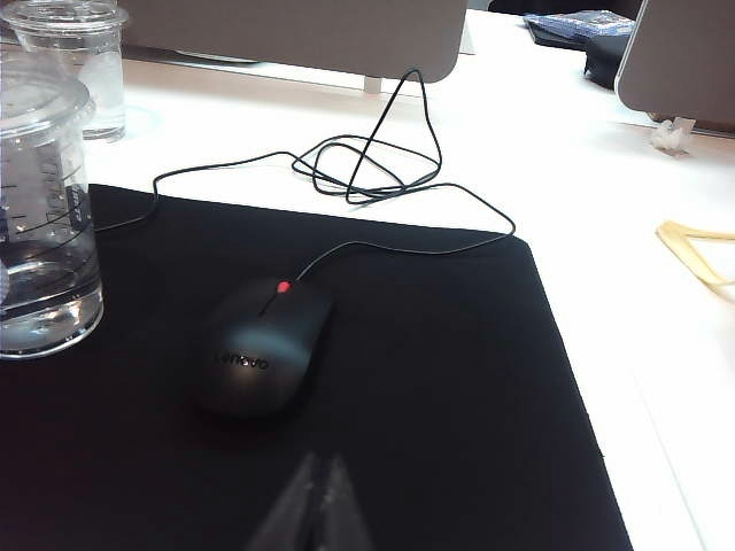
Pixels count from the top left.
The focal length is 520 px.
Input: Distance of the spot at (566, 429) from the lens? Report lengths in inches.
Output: Looks like 10.5 in.
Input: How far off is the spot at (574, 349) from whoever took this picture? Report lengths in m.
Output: Looks like 0.321 m.
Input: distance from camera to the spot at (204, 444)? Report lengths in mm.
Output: Looks like 236 mm.
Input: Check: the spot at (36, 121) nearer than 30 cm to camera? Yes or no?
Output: yes
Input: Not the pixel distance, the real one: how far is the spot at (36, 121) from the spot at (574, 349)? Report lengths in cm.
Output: That's roughly 30.2 cm.
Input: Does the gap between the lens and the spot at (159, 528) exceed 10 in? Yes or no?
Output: no
